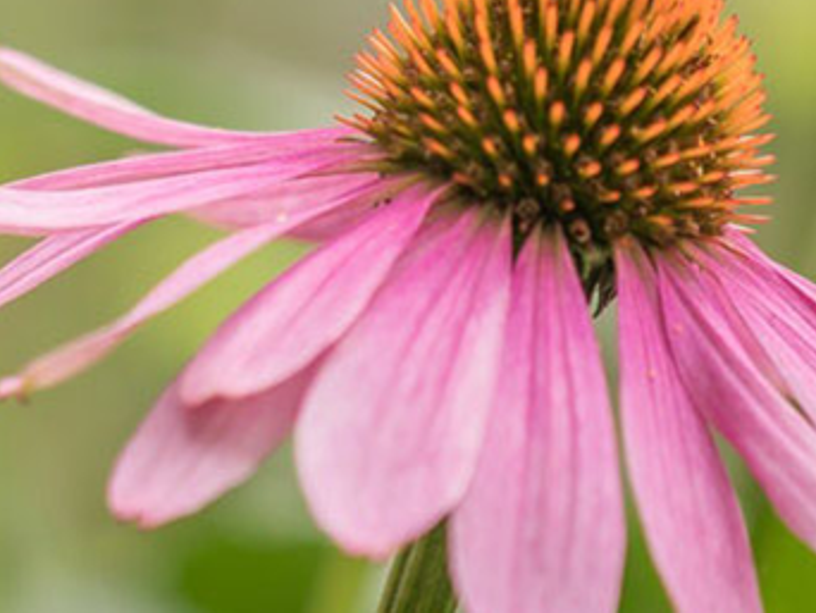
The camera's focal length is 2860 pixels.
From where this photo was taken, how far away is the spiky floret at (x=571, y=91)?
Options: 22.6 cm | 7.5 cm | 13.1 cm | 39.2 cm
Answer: 22.6 cm
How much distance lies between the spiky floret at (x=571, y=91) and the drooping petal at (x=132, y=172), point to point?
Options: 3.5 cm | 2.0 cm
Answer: 3.5 cm
